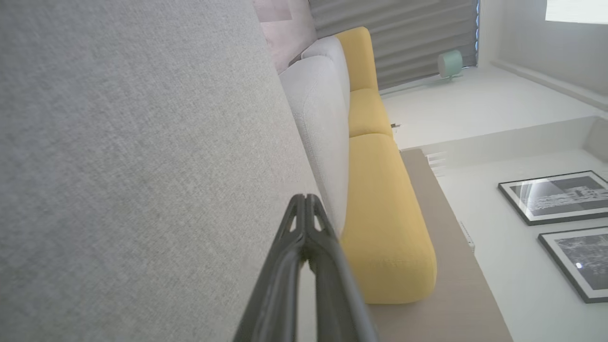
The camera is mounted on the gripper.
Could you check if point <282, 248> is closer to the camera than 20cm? yep
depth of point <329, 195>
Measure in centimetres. 79.0cm
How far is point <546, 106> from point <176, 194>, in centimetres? 292.4cm
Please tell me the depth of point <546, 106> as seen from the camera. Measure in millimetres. 1928mm
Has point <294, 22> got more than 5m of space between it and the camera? nope
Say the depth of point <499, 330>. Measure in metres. 0.792m
